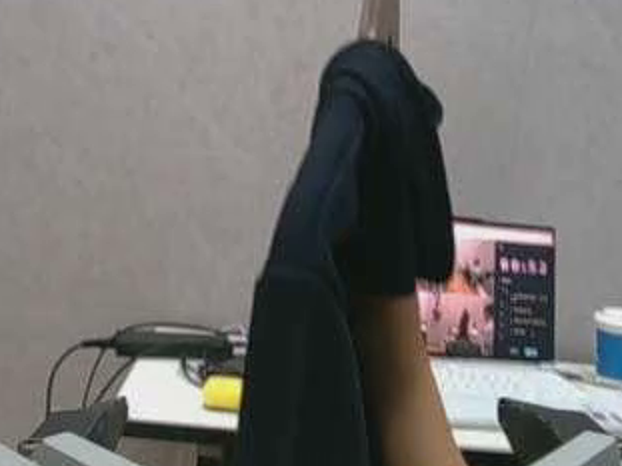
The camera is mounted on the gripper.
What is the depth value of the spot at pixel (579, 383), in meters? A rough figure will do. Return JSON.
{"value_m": 1.26}
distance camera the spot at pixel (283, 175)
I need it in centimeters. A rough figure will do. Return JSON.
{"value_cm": 142}
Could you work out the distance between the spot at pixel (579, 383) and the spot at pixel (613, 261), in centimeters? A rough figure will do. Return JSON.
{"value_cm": 33}
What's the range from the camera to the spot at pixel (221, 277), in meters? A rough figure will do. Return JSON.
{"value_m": 1.45}
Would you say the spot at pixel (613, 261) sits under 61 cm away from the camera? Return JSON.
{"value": false}
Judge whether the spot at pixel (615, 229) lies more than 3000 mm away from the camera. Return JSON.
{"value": false}
